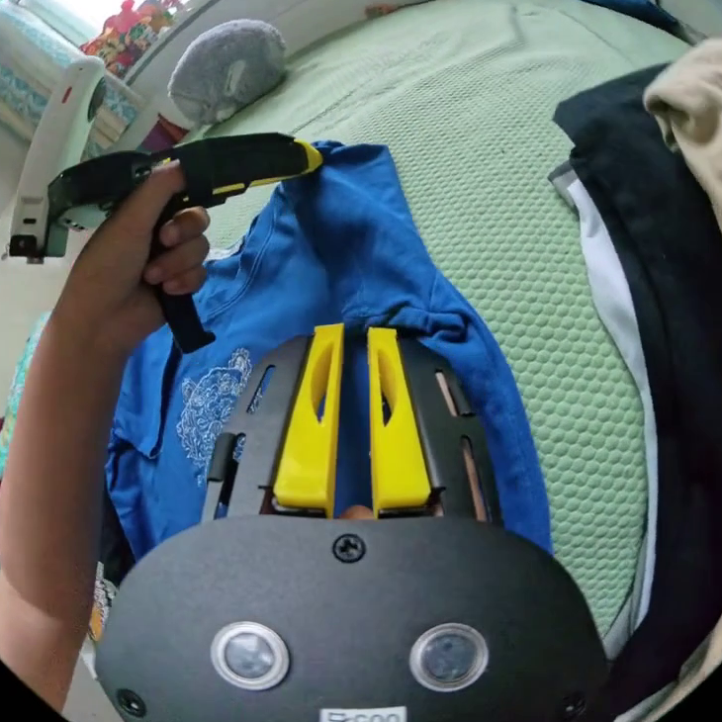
more distant: the surface at 402,215 or the surface at 297,441: The surface at 402,215.
farther from viewpoint the surface at 455,123 vs the surface at 417,439: The surface at 455,123.
the surface at 280,285 depth from viewpoint: 10 inches.
estimated depth of the surface at 507,237: 6 inches.
the surface at 564,149 z distance from camera: 6 inches.
d(the surface at 564,149, the surface at 297,441): 11 inches.
distance between the surface at 417,439 and the surface at 402,215: 7 inches.
